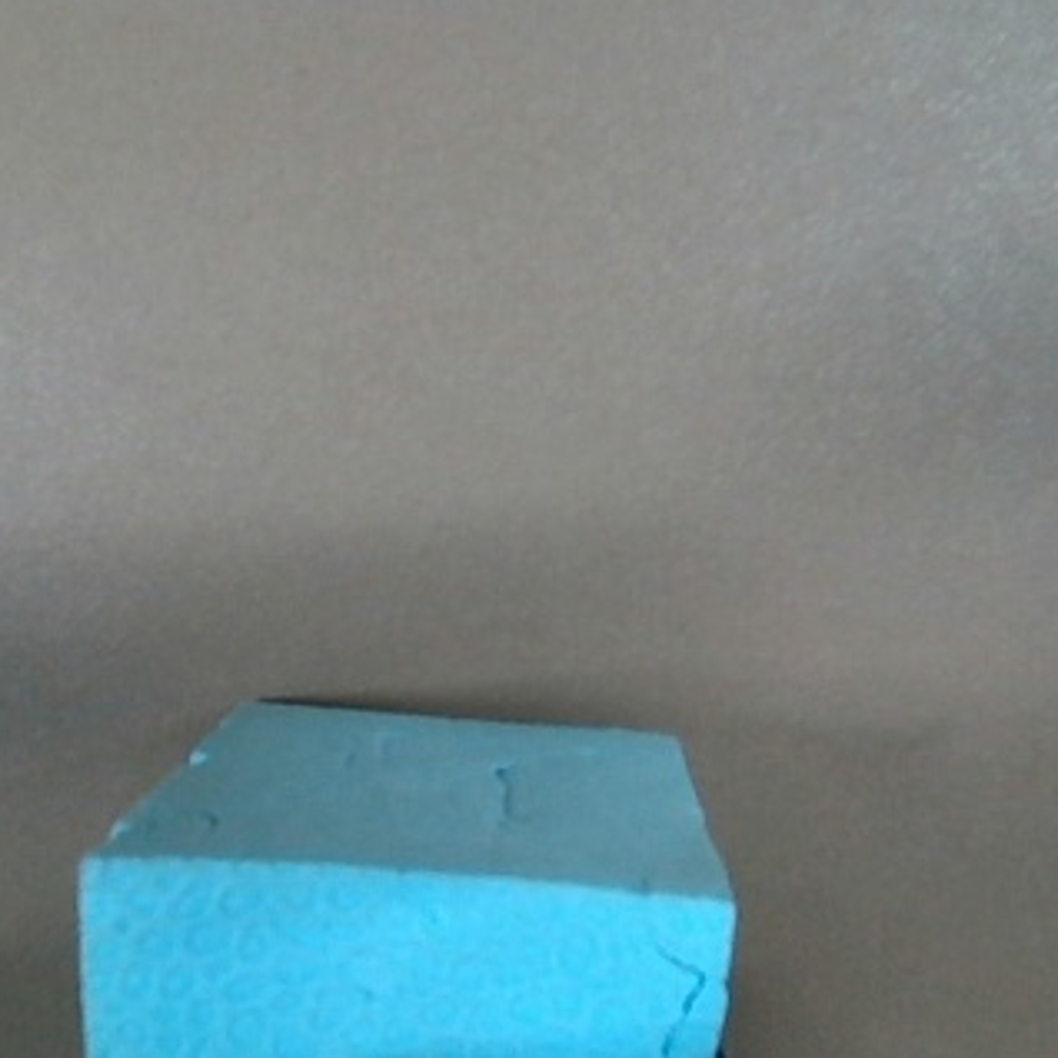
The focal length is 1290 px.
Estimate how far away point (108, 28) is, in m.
0.167
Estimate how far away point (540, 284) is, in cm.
16.6
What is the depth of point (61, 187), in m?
0.169
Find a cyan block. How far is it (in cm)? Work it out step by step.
Pixel: (407, 959)
Edges: (84, 1023), (720, 1023)
Size in pixels = 720 - 84 = 636 px
Physical size ≈ 5.8 cm
Distance from the camera = focal length × physical size / size in pixels = 1290 × 5.8 / 636 = 11.8 cm
